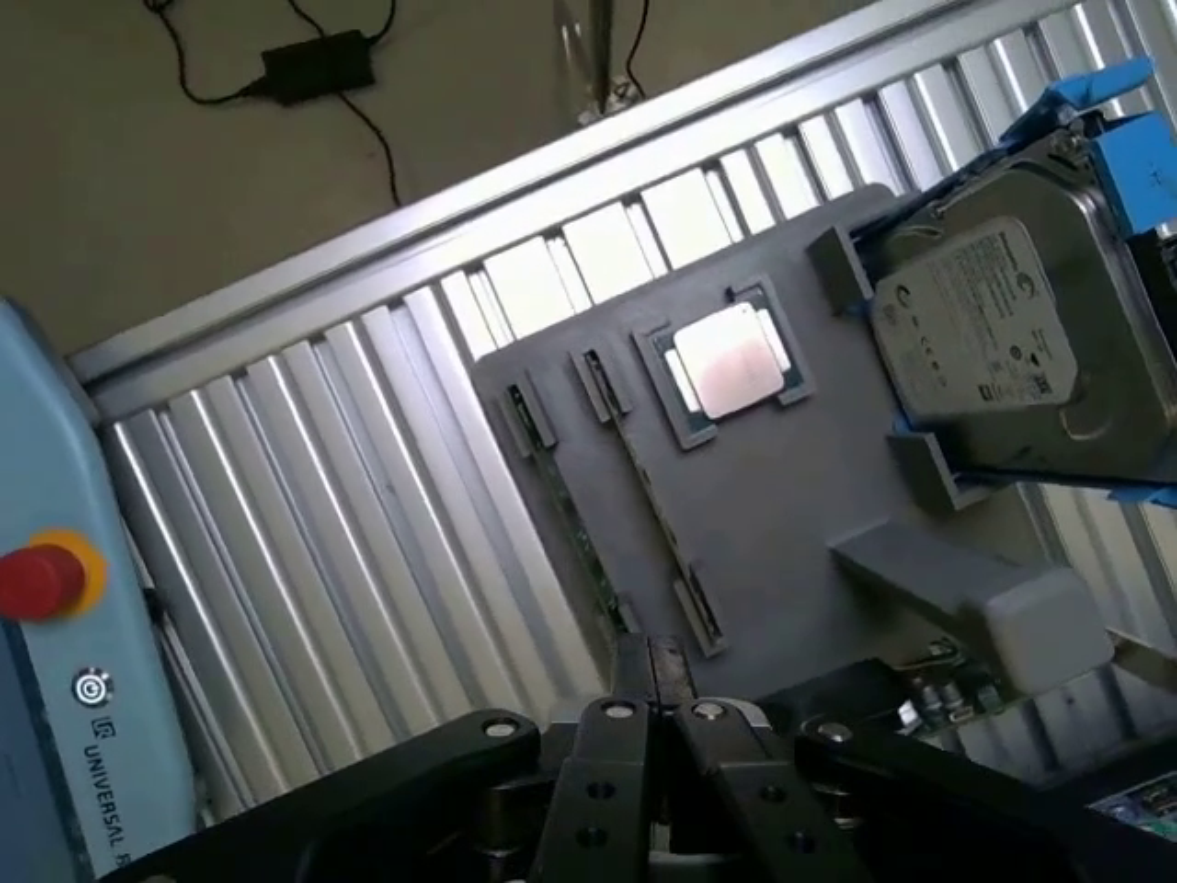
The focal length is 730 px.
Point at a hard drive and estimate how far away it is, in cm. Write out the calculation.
Position in the image: (1003, 332)
Edge pixels: (965, 178), (1103, 481)
Apparent size = sqrt((1103 - 965)^2 + (481 - 178)^2) = 333 px
True size: about 10.2 cm
Depth = focal length * true size / apparent size = 730 * 10.2 / 333 = 22.4 cm
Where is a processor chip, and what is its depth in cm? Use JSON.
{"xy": [734, 359], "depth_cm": 31.3}
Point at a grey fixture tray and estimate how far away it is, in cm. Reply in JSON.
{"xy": [791, 534], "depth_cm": 32.9}
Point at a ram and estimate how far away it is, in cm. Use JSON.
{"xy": [574, 525], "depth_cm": 32.7}
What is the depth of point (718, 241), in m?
0.33
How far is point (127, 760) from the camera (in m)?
0.30
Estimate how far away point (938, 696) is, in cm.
26.8
